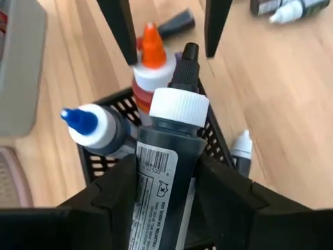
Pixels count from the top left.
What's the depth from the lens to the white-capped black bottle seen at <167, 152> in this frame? 94 mm.
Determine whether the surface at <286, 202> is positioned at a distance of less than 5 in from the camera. Yes.
